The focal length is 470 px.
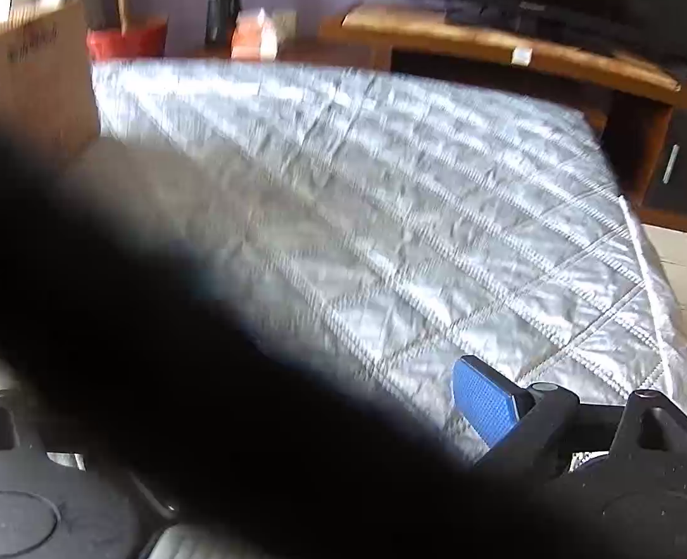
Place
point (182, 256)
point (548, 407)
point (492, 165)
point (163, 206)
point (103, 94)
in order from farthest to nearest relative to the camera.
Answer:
point (103, 94)
point (492, 165)
point (163, 206)
point (182, 256)
point (548, 407)

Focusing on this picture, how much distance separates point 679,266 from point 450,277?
0.97m

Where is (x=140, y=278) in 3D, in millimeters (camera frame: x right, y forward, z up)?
(-123, 269, 0)

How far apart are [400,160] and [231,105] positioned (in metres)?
0.22

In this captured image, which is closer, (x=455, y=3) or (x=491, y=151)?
(x=491, y=151)

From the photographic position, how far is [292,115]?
1.535 feet

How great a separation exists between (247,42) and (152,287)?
3.391 ft

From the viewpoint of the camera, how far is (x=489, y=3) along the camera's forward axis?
0.95 metres

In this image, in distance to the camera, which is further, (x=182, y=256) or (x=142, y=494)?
(x=182, y=256)

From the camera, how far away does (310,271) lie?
0.28m

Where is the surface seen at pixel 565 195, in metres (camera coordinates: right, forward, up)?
(0.189, 0.366, 0.069)

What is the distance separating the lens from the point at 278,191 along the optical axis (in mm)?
349

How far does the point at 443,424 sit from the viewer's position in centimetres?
20.1

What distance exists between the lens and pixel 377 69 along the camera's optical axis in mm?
991

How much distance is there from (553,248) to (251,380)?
0.22 m

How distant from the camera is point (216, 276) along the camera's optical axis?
0.27m

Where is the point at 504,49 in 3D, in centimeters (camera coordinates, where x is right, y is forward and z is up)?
(34.7, 87.3, 48.0)

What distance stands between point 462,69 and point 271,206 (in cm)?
85.1

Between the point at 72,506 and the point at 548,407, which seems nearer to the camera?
the point at 72,506

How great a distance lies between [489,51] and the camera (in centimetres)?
88.3

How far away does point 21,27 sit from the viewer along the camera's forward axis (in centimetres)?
26.4

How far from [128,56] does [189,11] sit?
0.41m

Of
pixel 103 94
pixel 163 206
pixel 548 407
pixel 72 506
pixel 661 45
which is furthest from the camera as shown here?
pixel 661 45
